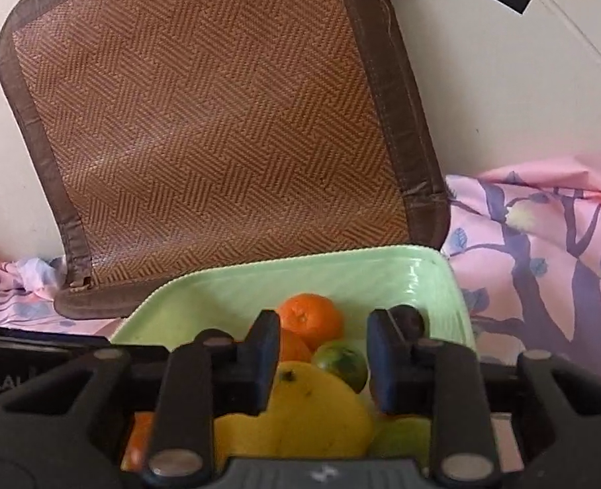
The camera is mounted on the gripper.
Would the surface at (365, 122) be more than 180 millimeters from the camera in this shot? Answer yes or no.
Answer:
Yes
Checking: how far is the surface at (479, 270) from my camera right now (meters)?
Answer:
0.314 meters
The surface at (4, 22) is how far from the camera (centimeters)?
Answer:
41.5 centimeters
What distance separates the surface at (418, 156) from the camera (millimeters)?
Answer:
384 millimeters
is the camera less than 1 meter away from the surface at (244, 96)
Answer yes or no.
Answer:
Yes
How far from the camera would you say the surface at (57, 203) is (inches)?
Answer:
19.0 inches
